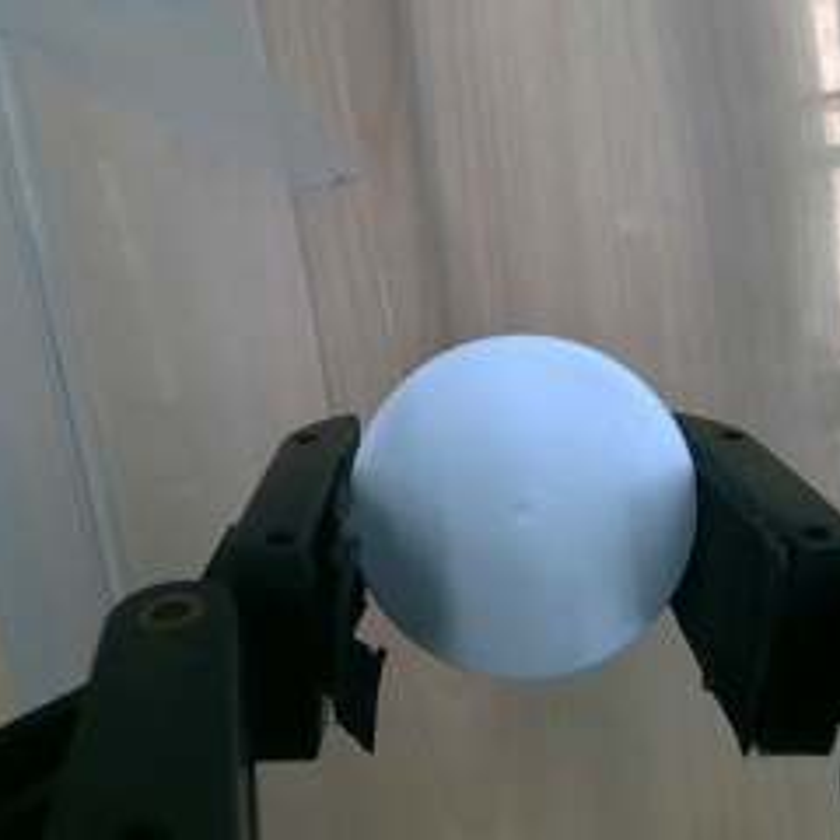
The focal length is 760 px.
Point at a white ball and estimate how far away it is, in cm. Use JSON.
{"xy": [523, 516], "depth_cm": 8.4}
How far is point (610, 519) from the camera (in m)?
0.084
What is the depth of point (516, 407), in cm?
8.4
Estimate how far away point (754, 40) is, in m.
0.147
